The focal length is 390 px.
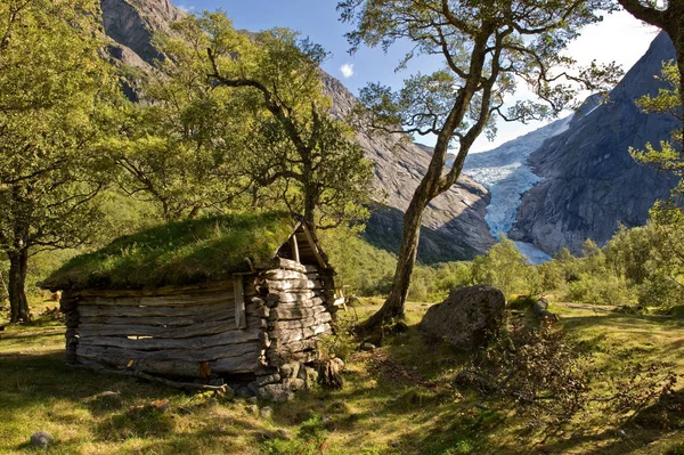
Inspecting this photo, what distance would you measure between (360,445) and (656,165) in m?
20.8

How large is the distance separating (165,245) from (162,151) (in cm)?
1198

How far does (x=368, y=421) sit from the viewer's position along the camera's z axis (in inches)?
375

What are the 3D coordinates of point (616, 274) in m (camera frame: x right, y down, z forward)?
(34.91, 5.95, 49.09)

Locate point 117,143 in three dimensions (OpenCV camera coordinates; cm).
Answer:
(-1173, -442, 2019)

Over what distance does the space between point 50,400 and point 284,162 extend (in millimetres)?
13155

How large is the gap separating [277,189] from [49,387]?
16034 mm

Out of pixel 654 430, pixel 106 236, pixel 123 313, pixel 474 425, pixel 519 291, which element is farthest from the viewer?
pixel 519 291

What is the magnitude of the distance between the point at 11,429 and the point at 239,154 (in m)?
13.9

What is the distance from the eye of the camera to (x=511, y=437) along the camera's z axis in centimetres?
729

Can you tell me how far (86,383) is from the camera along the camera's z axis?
35.2ft

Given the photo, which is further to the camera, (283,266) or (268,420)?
(283,266)

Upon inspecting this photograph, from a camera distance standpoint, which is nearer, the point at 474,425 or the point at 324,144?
the point at 474,425

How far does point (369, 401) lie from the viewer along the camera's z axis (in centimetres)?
1071

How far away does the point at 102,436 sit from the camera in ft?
24.8

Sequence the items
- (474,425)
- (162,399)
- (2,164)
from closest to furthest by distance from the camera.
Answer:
(474,425) < (162,399) < (2,164)

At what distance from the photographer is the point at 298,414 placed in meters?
9.80

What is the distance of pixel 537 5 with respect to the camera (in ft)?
39.1

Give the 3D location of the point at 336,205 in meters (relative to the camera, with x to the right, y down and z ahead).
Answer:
(-0.27, -1.16, 20.66)

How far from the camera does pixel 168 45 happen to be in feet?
81.3

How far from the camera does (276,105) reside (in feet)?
64.1

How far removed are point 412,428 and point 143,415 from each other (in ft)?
19.8

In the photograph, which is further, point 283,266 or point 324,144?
point 324,144
